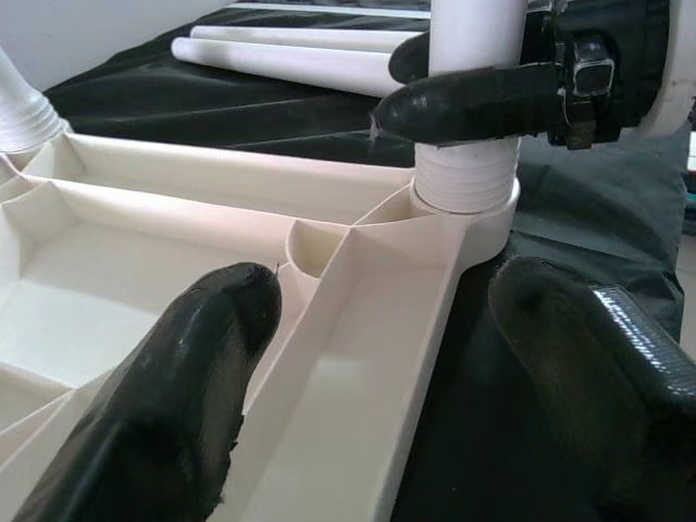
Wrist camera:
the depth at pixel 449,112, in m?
In camera coordinates, pixel 449,112 has a depth of 0.17 m.
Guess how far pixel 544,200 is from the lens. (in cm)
In this image, the depth of pixel 544,200 is roughly 29 cm.
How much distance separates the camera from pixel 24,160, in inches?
Measured from the camera, pixel 24,160 is 14 in away.
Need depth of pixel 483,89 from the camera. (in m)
From where the picture was taken, pixel 483,89 is about 0.16 m away.
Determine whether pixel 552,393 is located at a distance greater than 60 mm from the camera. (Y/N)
Y
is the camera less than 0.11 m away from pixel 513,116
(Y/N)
N
